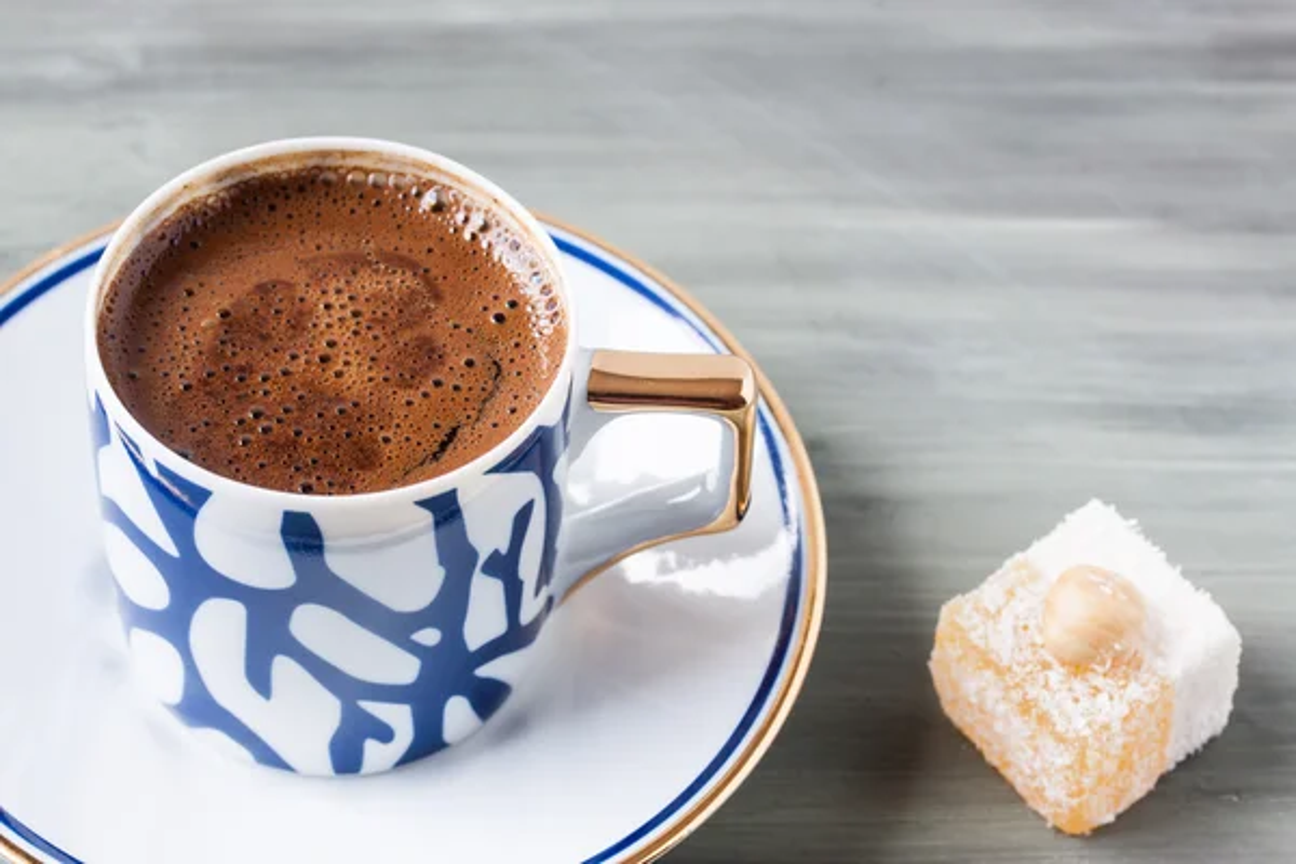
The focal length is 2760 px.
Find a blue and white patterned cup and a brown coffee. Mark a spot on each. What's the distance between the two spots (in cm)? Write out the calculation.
Blue and white patterned cup: pixel (392, 560), depth ≈ 31.9 cm
Brown coffee: pixel (335, 331), depth ≈ 33.9 cm
Difference in the image plane ≈ 2.9 cm
Depth difference = 33.9 − 31.9 = 2.0 cm
Total distance = √(difference in the image plane² + depth difference²) = √(2.9² + 2.0²) = 3.5 cm
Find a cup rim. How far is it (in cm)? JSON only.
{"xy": [240, 171], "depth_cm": 35.0}
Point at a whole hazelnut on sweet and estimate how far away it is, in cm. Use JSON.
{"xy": [1091, 616], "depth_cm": 36.2}
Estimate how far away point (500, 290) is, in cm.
34.9
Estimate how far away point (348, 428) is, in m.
0.329
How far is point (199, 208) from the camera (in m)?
0.349
